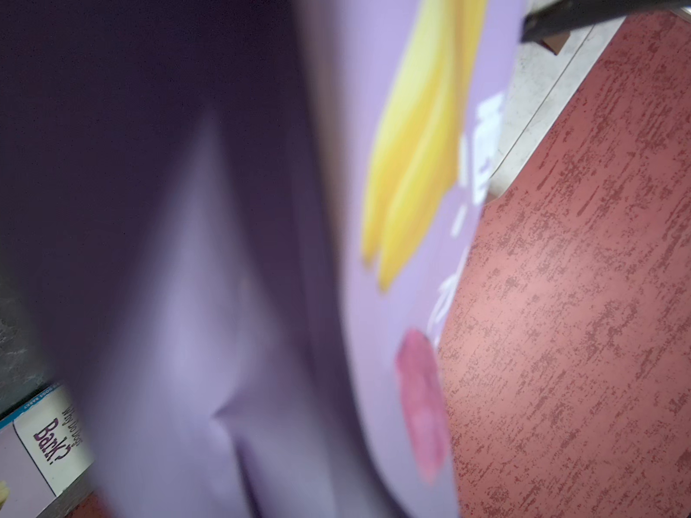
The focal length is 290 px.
closer to camera (the point at (522, 138) vs the point at (682, 107)): point at (522, 138)
distance the point at (598, 80) to the point at (473, 310) (inches): 18.2
the point at (468, 413) ↔ the point at (521, 145) distance (inches): 21.1
the point at (679, 24) distance from the point at (682, 107) (inches): 5.3
